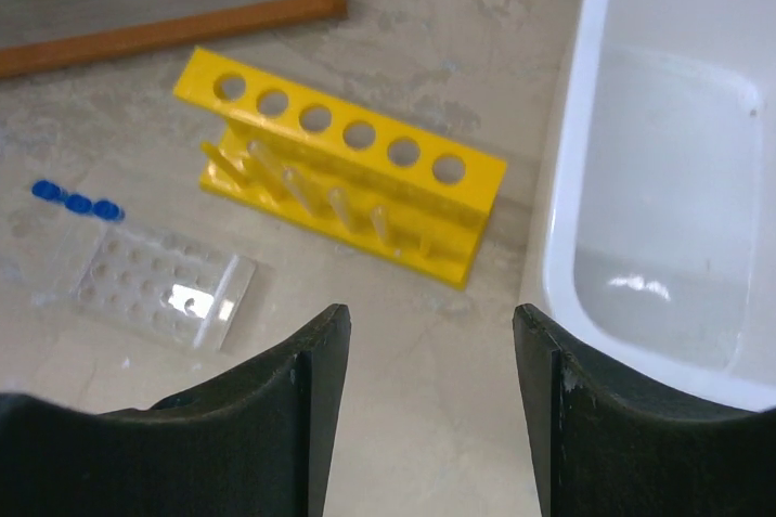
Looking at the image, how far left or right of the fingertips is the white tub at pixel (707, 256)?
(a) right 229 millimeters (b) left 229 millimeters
a
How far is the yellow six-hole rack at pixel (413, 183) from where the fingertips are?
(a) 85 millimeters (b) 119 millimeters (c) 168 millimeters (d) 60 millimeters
c
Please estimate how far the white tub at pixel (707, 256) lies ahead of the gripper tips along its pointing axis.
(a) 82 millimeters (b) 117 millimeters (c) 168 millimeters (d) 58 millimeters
c
